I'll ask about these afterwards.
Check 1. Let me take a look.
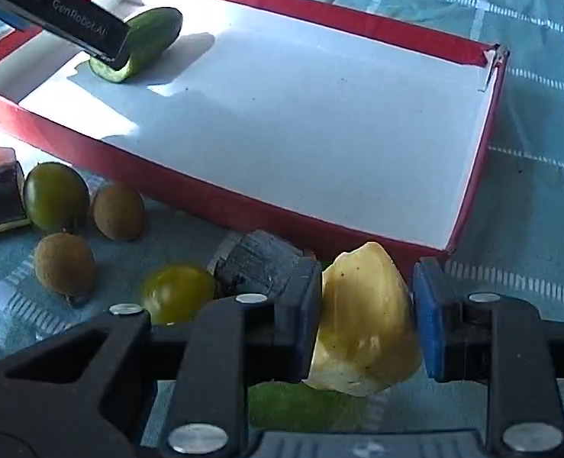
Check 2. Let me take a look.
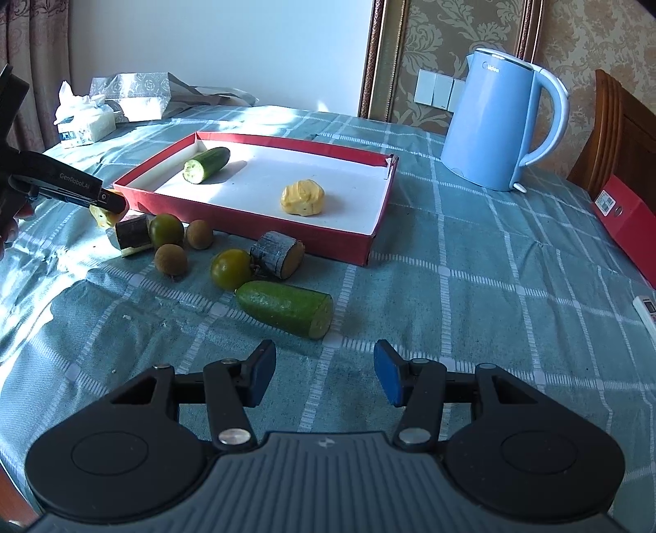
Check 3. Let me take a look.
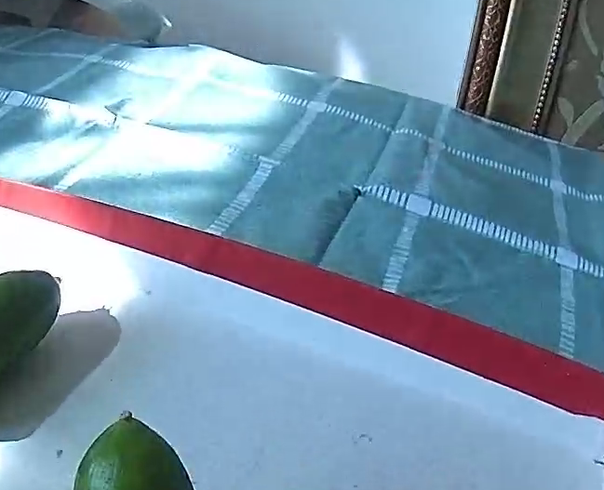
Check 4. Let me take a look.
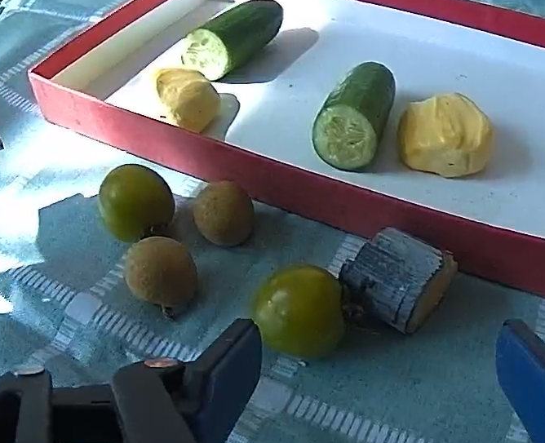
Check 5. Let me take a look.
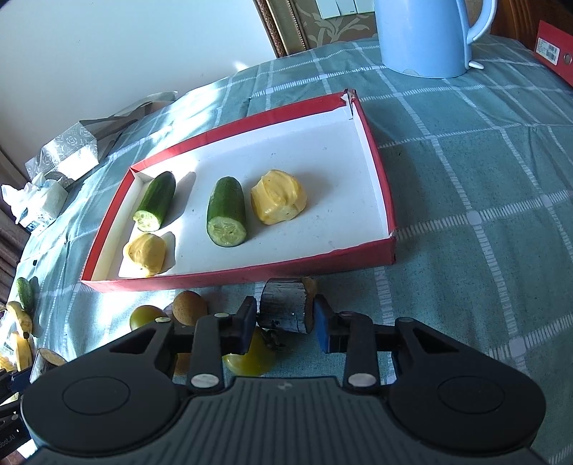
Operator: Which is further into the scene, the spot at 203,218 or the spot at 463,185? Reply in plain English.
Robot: Out of the spot at 203,218 and the spot at 463,185, the one further from the camera is the spot at 203,218.
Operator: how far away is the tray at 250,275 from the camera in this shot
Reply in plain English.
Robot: The tray at 250,275 appears at a camera distance of 186 millimetres.
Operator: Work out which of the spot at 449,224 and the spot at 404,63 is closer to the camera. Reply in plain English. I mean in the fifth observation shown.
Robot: Between the spot at 404,63 and the spot at 449,224, the nearer to the camera turns out to be the spot at 449,224.
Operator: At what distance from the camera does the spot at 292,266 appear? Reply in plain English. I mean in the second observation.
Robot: From the lens, the spot at 292,266 is about 253 millimetres away.
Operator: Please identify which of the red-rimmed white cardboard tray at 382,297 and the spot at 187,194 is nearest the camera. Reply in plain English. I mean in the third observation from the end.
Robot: Between the red-rimmed white cardboard tray at 382,297 and the spot at 187,194, the one closer to the camera is the red-rimmed white cardboard tray at 382,297.
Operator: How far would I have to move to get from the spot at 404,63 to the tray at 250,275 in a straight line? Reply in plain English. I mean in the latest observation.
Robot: The vector from the spot at 404,63 to the tray at 250,275 has a length of 369 millimetres.
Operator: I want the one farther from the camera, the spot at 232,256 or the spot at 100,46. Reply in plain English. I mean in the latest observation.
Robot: Ranking the spot at 232,256 and the spot at 100,46 by depth, the farther comes out as the spot at 100,46.
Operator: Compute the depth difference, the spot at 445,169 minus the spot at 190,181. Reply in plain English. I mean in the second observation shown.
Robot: The spot at 445,169 is farther from the camera than the spot at 190,181 by 122 millimetres.
